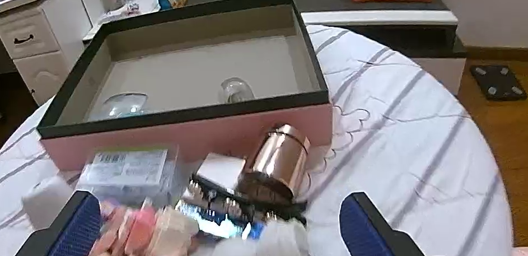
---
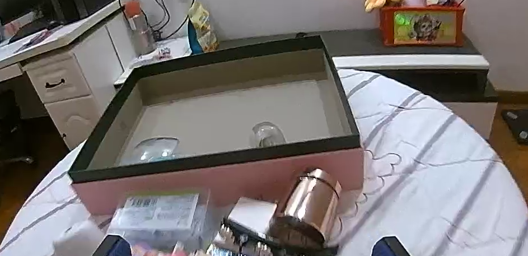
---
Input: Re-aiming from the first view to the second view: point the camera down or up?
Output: up
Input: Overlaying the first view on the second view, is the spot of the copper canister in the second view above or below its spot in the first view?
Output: below
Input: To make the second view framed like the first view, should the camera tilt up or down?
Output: down
